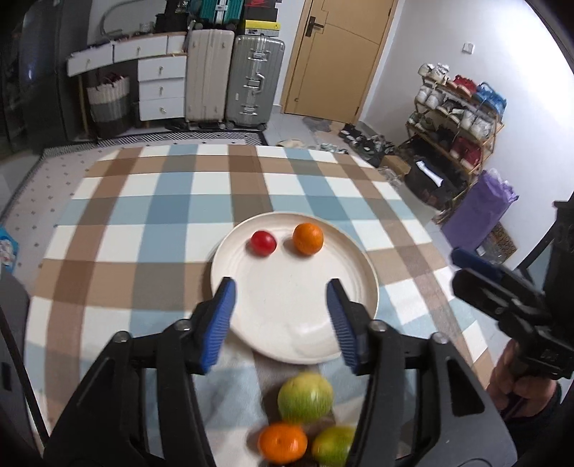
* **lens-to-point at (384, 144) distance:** 1925 millimeters.
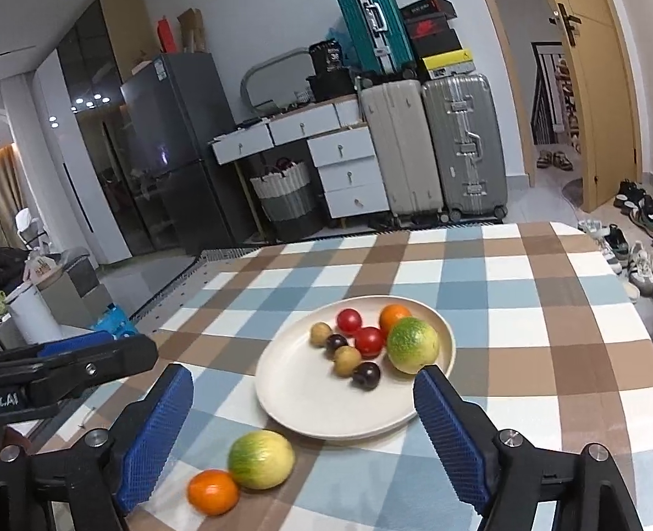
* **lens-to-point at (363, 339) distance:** 347 millimeters.
